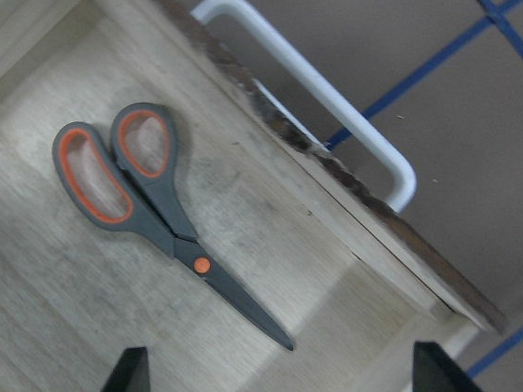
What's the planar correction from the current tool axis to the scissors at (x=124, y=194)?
left: 88 mm; up: 48 mm

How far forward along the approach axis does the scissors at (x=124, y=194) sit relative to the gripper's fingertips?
112 mm

